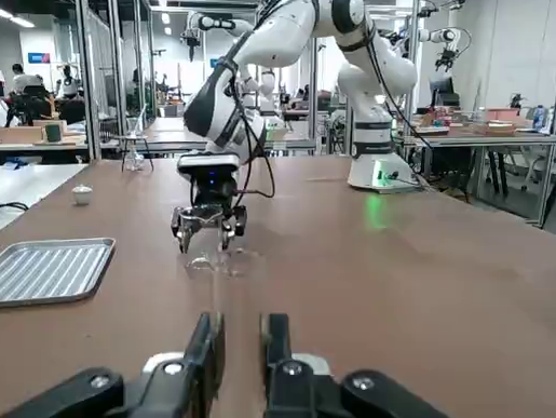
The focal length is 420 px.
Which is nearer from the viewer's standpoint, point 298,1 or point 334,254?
point 334,254

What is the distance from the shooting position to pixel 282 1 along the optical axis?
35.27 inches

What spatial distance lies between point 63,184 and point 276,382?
146.8 centimetres

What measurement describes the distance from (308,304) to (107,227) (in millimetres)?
549

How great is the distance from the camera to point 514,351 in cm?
50.8

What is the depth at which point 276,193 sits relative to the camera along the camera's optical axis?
1.252 metres

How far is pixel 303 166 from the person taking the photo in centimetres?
167.7

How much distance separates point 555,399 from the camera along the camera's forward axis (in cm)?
43.0

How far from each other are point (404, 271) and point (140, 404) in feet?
2.245

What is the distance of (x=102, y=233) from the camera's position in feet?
2.949

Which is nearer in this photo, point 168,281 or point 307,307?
point 307,307

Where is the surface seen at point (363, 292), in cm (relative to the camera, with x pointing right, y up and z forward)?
(13.1, -12.8, 65.0)

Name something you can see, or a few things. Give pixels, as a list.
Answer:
- beaker (214,263)

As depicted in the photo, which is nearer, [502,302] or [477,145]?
[502,302]

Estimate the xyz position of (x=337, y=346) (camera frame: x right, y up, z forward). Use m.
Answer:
(0.072, -0.167, 0.515)

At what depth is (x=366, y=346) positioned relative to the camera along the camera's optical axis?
0.515m

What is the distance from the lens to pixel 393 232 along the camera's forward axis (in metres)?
0.922

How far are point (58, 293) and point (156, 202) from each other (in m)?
0.544
